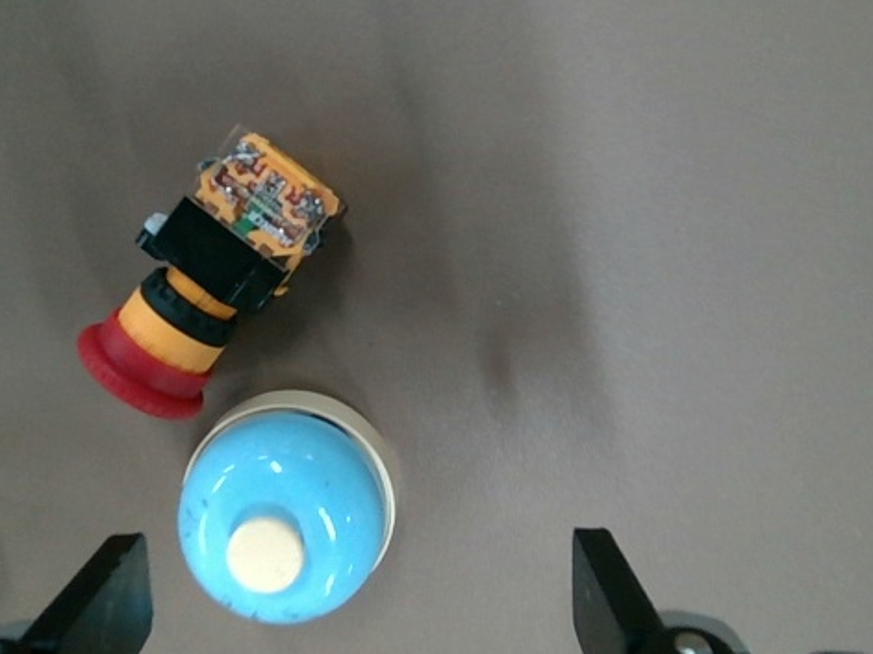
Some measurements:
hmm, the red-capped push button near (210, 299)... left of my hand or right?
left
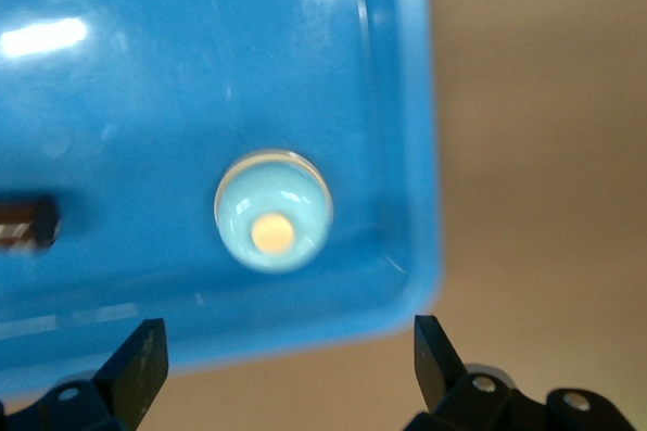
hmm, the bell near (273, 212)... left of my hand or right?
left
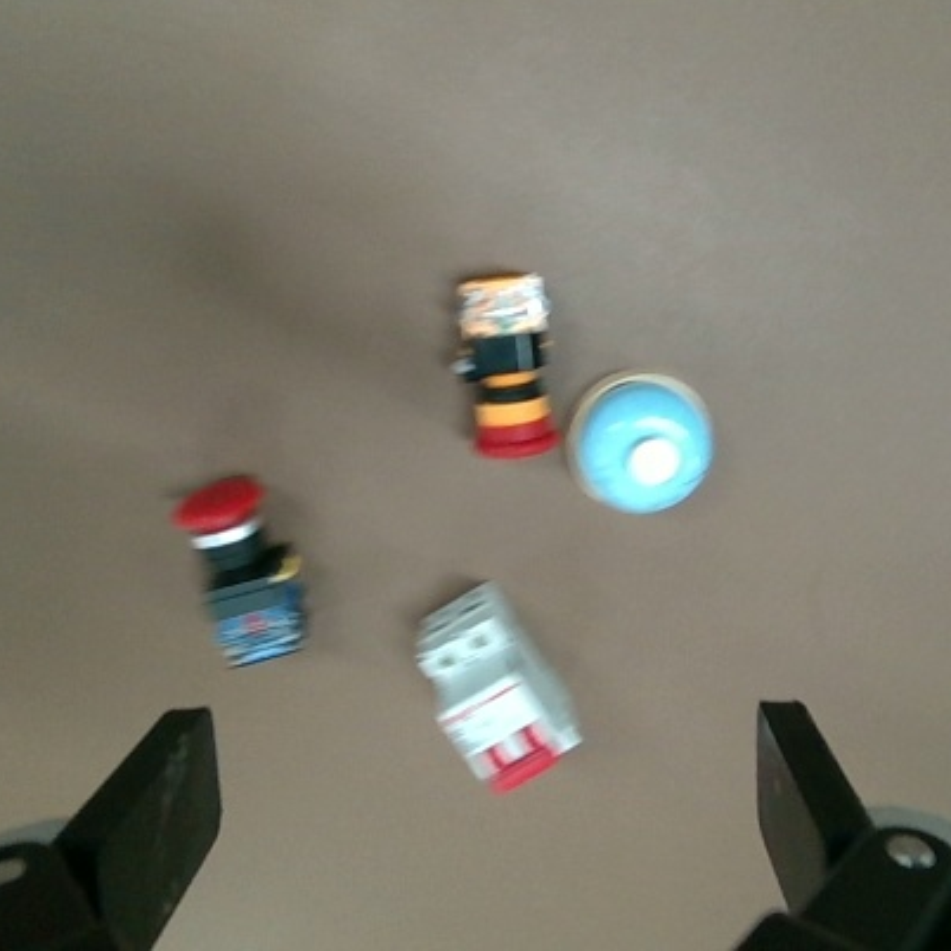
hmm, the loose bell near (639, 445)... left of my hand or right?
right
